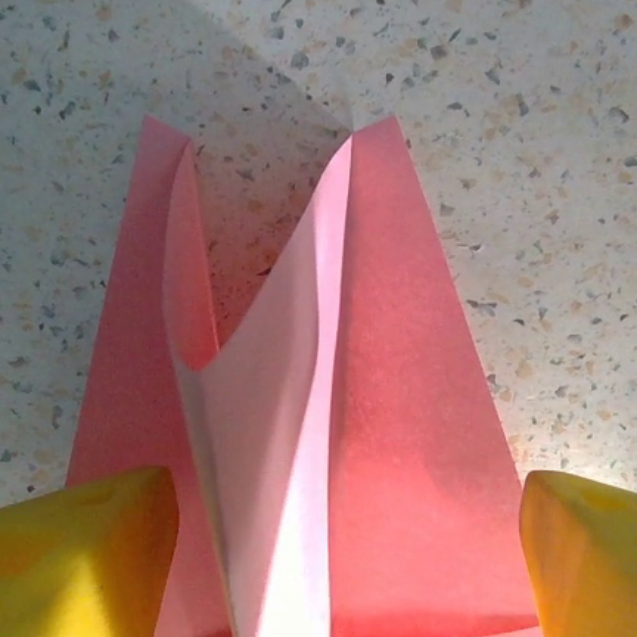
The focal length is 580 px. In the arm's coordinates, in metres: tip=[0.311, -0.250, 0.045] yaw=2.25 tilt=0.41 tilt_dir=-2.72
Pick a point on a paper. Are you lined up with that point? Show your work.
Paper: at (354, 519)
Where the gripper would land: (332, 439)
Gap right in the image ≈ 0.006 m
Gap up in the image ≈ -0.019 m
Image right, in the arm's axes = (cos(yaw), sin(yaw)) = (cos(2.25), sin(2.25)) = (-0.628, 0.778)
Image up, in the arm's axes = (-sin(yaw), cos(yaw)) = (-0.778, -0.628)
Move = gap right × image right + gap up × image up = 0.006 × (-0.628, 0.778) + (-0.019) × (-0.778, -0.628) = (0.011, 0.017) m
Target = tip + move = (0.311, -0.250) + (0.011, 0.017) = (0.322, -0.233) m
Length of the move = √(0.011² + 0.017²) = 0.02025 m
Lined up (within 0.02 m)? 0.02025 ≥ 0.02, so no
